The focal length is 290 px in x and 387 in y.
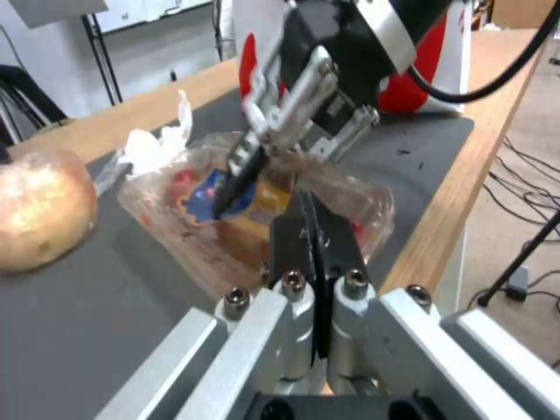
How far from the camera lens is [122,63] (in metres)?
2.65

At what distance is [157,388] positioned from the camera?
6.4cm

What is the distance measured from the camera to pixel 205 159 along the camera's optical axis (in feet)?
0.89

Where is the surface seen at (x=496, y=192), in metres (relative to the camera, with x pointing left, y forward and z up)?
(-1.177, 1.519, 0.068)

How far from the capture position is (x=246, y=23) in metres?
0.35

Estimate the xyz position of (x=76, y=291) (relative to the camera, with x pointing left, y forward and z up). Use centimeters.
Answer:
(15.0, 20.9, -4.6)

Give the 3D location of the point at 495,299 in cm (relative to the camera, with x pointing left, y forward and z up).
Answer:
(-85.3, 110.2, -26.5)

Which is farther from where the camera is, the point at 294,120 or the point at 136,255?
the point at 136,255

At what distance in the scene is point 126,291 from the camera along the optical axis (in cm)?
20.2

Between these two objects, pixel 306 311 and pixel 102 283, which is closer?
pixel 306 311

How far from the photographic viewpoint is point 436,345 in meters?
0.06

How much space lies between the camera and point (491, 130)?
0.891 feet

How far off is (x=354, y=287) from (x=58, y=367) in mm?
180

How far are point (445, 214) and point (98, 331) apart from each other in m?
0.24

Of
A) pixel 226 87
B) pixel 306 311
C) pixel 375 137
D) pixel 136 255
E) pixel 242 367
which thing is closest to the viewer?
pixel 242 367

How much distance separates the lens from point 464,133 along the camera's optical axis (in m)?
0.27

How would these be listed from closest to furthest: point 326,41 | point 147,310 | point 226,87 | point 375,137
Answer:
point 326,41, point 147,310, point 375,137, point 226,87

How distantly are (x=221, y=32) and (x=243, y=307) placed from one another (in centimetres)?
246.1

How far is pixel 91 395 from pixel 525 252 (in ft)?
3.76

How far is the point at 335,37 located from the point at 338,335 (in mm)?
114

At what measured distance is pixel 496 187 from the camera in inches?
61.01

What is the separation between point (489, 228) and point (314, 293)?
1.61 m
